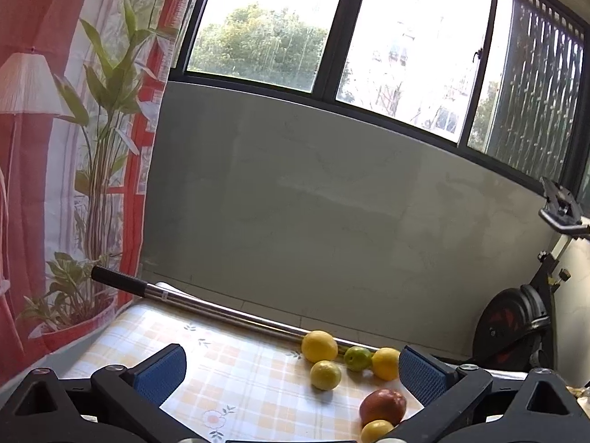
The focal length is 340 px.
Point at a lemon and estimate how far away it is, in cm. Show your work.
Position in the image: (319, 346)
Edges: (301, 346), (337, 346)
Apparent span = 337 - 301 = 36 px
True span ≈ 6.1 cm
Distance = focal length × true span / apparent span = 340 × 6.1 / 36 = 57.6 cm
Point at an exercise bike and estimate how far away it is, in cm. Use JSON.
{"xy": [514, 336], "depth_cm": 118.9}
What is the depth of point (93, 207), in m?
0.767
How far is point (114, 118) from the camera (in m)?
0.718
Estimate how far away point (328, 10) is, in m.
1.330
